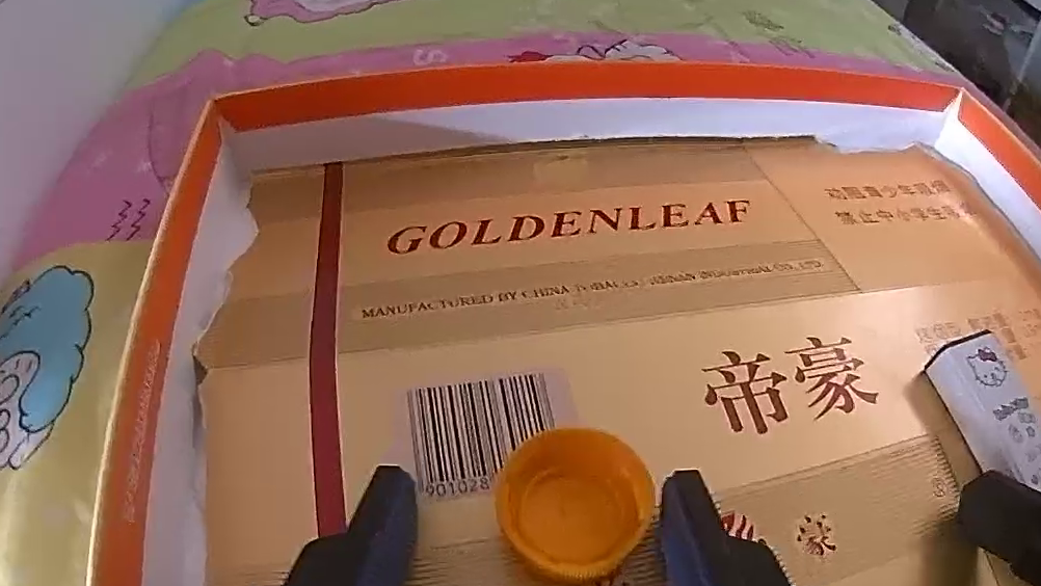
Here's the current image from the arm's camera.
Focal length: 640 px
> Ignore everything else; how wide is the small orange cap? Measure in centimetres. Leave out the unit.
3.0
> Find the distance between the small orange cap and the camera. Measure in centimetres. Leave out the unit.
12.4
